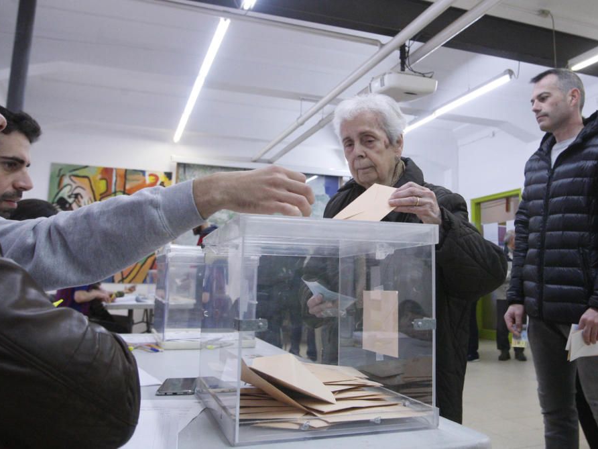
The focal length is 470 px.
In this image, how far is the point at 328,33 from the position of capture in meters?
4.37

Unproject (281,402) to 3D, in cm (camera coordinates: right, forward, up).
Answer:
(-2, 69, -26)

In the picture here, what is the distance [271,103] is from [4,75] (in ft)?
11.4

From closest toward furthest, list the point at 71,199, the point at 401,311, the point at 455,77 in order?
the point at 401,311, the point at 455,77, the point at 71,199

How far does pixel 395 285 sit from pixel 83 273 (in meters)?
0.54

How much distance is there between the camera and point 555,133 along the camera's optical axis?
1925 millimetres

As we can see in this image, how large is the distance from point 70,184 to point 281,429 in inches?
288

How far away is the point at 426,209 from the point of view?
956mm

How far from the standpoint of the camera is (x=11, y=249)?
32.3 inches

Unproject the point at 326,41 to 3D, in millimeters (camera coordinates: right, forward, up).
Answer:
(309, 5242, 2026)

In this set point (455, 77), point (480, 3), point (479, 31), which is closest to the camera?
point (480, 3)

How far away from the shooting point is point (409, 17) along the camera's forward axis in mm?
4023

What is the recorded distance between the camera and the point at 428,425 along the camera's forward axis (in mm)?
724

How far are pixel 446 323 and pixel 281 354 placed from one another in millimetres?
494

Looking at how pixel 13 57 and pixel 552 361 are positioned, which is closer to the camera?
pixel 552 361

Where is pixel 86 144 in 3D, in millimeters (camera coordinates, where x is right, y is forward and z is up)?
(-3246, 7291, 1218)

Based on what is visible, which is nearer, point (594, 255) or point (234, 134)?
point (594, 255)

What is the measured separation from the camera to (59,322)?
45 cm

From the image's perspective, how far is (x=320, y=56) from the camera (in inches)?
220

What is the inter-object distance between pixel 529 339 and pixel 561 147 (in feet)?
2.55

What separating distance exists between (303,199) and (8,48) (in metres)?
5.75

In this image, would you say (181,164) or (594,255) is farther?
(181,164)

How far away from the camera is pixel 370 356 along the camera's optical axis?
84cm
